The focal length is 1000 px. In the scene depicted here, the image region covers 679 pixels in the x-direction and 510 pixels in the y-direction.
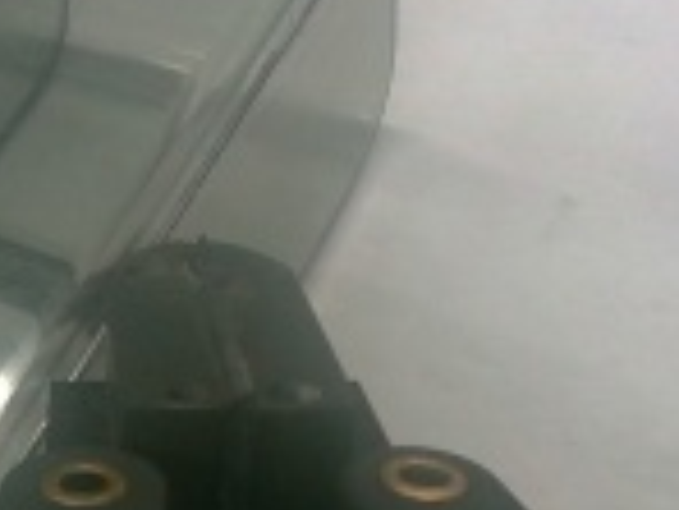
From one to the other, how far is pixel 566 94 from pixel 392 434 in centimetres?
6.5

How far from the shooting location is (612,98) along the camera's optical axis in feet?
0.552

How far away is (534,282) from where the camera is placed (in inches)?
5.88

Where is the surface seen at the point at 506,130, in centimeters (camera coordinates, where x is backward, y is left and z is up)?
(-16.6, -2.5, 1.9)

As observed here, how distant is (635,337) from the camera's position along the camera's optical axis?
0.144 m

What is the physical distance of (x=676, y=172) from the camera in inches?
6.27

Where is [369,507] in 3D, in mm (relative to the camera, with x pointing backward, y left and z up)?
(-73, -2, -18)

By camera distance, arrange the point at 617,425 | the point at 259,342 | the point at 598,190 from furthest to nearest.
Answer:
1. the point at 598,190
2. the point at 617,425
3. the point at 259,342

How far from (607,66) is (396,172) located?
0.038 metres

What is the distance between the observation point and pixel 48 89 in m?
0.171

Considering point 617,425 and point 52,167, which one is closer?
point 617,425

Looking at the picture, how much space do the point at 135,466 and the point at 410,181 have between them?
95mm

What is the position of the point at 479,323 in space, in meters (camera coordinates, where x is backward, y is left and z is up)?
(-0.146, -0.018, -0.010)

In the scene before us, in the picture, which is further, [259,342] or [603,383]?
[603,383]

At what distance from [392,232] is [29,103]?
67mm

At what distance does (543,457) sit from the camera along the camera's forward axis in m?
0.134

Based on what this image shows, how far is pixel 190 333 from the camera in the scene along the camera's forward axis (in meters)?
0.091

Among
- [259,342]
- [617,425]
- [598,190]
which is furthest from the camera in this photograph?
[598,190]

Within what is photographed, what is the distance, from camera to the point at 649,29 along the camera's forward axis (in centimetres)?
17.6

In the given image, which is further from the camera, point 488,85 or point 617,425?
point 488,85

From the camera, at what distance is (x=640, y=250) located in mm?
152

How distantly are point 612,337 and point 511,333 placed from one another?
0.013 m

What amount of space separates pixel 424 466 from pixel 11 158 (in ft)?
0.359
